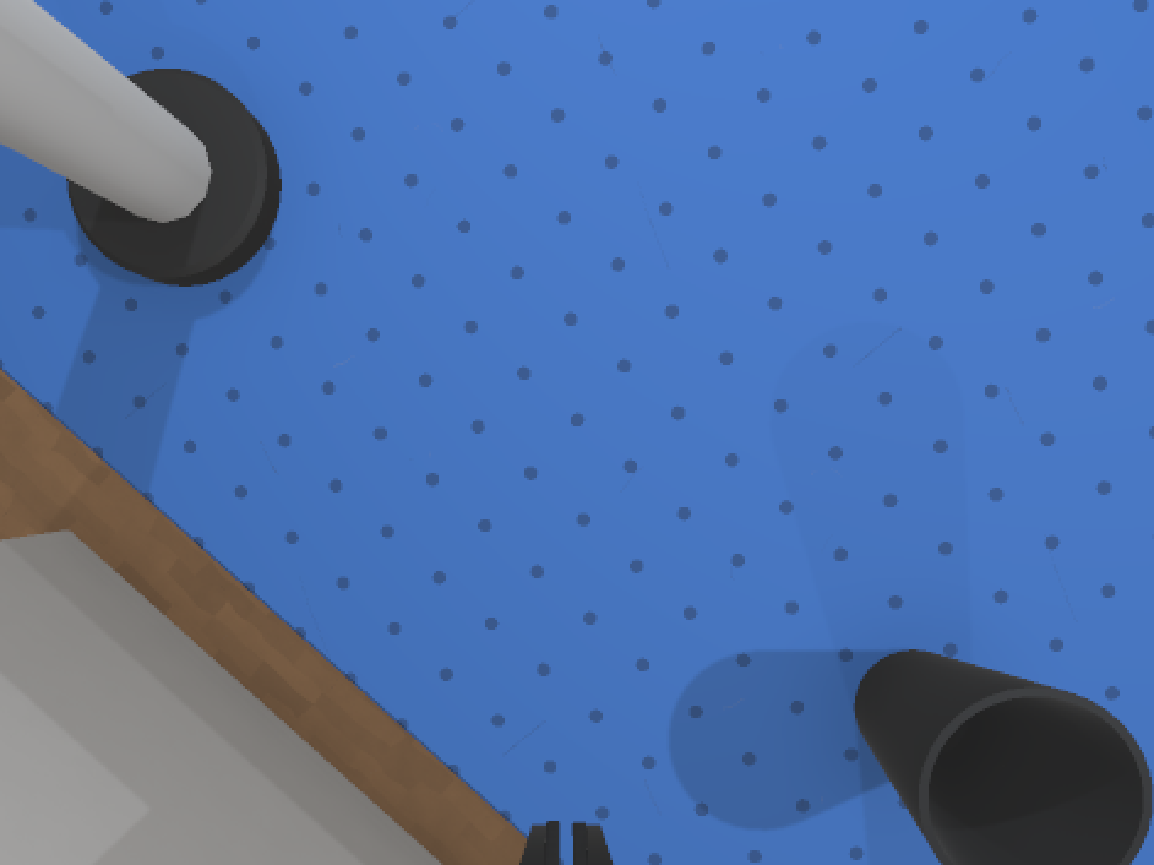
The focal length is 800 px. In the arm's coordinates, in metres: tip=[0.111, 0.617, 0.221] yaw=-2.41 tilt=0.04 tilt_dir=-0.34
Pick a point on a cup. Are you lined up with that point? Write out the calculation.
Cup: pixel (1008, 778)
Spot straight below the gripper: (574, 613)
Gap right in the picture ≈ 0.170 m
Gap up in the picture ≈ -0.057 m
Picture right, in the arm's axes = (cos(yaw), sin(yaw)) = (cos(-2.41), sin(-2.41)) = (-0.744, -0.668)
Picture up, in the arm's axes = (-sin(yaw), cos(yaw)) = (0.668, -0.744)
Move = gap right * picture right + gap up * picture up = 0.170 * (-0.744, -0.668) + (-0.057) * (0.668, -0.744) = (-0.165, -0.071) m
New position = tip + move = (0.111, 0.617) + (-0.165, -0.071) = (-0.054, 0.546) m
Length of the move = sqrt((-0.165)^2 + (-0.071)^2) = 0.180 m
Lined up (within 0.02 m)? 0.180 >= 0.02, so no
